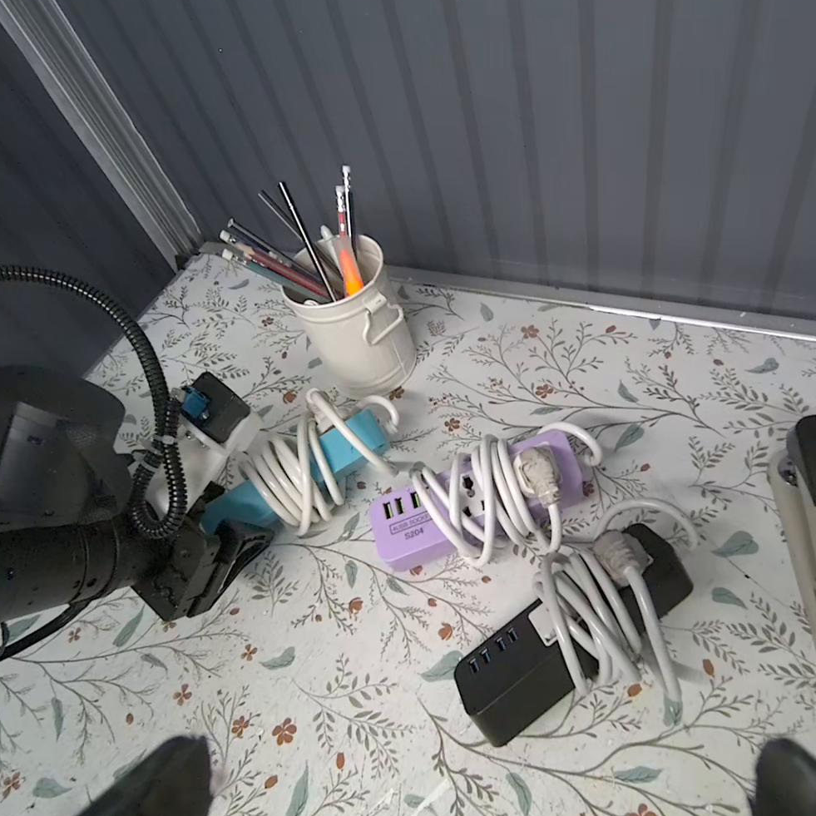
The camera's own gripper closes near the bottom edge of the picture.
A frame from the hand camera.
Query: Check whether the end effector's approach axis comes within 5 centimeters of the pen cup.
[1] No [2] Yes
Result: [1]
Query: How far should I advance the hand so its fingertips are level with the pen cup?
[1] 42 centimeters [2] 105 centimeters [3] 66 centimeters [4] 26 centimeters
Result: [1]
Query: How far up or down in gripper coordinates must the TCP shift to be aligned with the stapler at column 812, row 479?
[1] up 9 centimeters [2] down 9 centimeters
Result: [2]
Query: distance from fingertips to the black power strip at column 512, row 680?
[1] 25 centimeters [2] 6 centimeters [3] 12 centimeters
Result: [1]
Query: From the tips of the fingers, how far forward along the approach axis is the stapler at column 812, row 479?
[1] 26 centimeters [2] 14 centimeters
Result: [1]
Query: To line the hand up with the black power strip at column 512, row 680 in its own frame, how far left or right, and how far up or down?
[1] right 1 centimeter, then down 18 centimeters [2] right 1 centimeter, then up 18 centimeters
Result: [1]
